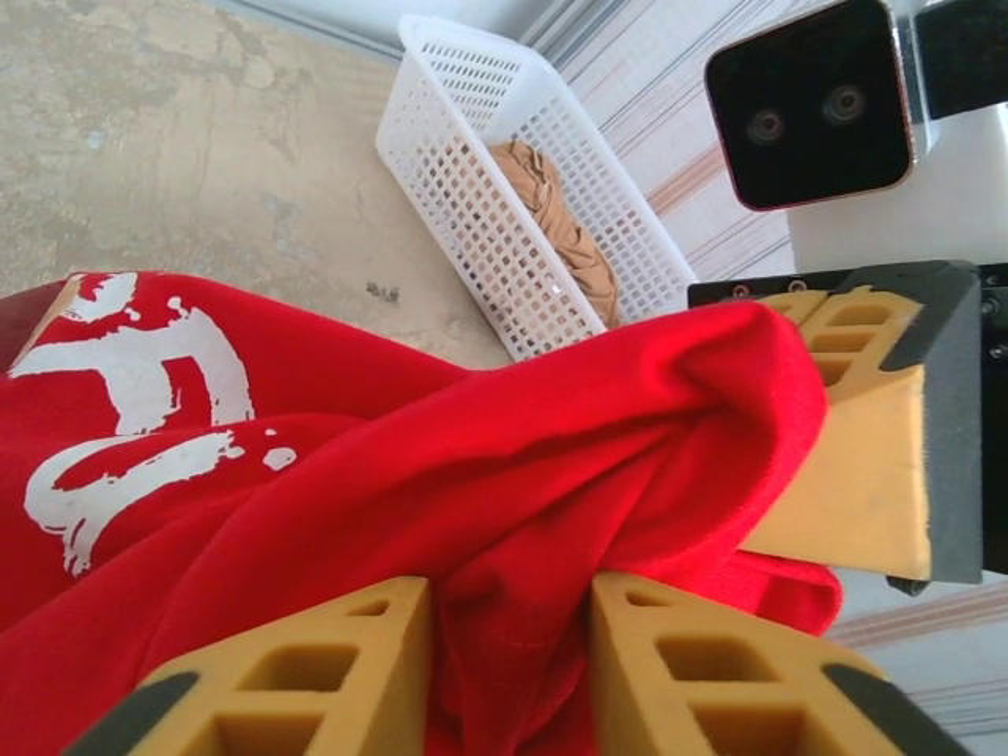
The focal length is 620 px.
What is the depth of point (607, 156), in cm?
64.8
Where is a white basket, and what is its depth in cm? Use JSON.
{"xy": [470, 90], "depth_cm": 59.2}
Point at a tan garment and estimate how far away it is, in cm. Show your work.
Position in the image: (529, 172)
Edges: (511, 142), (616, 301)
Size in pixels = sqrt((616 - 511)**2 + (301 - 142)**2) = 191 px
Real size ~ 19.9 cm
Distance from the camera = focal length * real size / size in pixels = 620 * 19.9 / 191 = 64.6 cm
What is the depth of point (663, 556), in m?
0.086
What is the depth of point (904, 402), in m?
0.093
